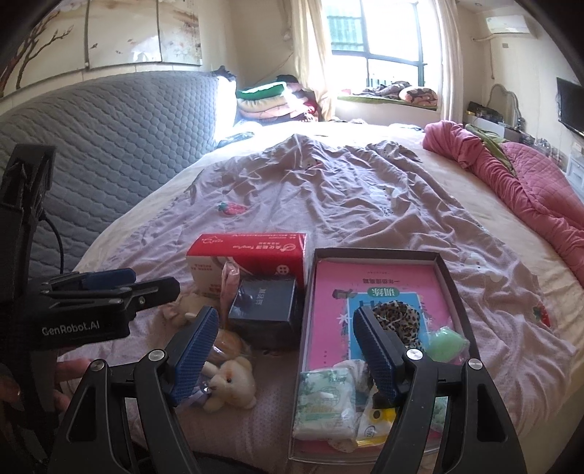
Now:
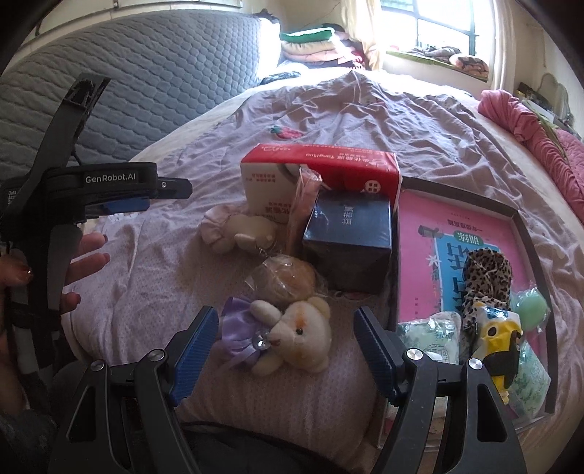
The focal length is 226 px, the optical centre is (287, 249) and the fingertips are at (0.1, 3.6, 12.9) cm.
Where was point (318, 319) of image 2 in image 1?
[242, 371]
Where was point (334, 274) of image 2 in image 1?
[255, 339]
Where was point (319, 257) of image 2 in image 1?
[242, 329]
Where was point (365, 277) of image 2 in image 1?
[279, 340]
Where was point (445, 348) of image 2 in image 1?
[336, 389]
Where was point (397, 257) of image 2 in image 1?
[302, 323]
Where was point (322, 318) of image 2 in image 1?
[245, 370]
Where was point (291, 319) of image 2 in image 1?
[223, 372]
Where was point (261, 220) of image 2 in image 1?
[204, 300]
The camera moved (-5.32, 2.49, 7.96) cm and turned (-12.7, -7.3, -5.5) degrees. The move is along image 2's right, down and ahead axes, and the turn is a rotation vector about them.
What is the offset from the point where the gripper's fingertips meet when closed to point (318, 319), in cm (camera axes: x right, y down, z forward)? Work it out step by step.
Same point in image 1: (242, 371)
Lens distortion: too large to triangulate
Estimated depth: about 16.3 cm
Right of the camera: about 2.3 cm
Down from the camera: about 5.2 cm
Offset = (right, down, depth) - fingertips = (2.3, 5.2, 16.3) - (0.1, 3.6, 12.9) = (2.2, 1.6, 3.4) cm
Between the fingers? no
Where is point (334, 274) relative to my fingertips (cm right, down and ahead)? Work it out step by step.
Same point in image 1: (255, 339)
Lens distortion: small
With the camera's turn undone = (255, 339) rotated by (12.7, 7.3, 5.5) degrees = (280, 282)
Parallax in x = 280 - 334 = -54 px
Pixels from centre = 280 - 287 = -7 px
Depth = (focal length * move right - pixels from centre * move ahead) / parallax = (226 * (-5.32) - (-7) * 7.96) / (-54) = (-1202.32 - (-55.72)) / (-54) = -1146.6 / (-54) = 21.2 cm
Right of the camera = (x - centre x) * depth / focal length = (334 - 287) * 21.2 / 226 = 4.4 cm
Down from the camera = (y - centre y) * depth / focal length = (274 - 249) * 21.2 / 226 = 2.3 cm
Offset = (right, down, depth) - fingertips = (4.4, 2.3, 21.2) - (0.1, 3.6, 12.9) = (4.3, -1.3, 8.3) cm
Between the fingers? no
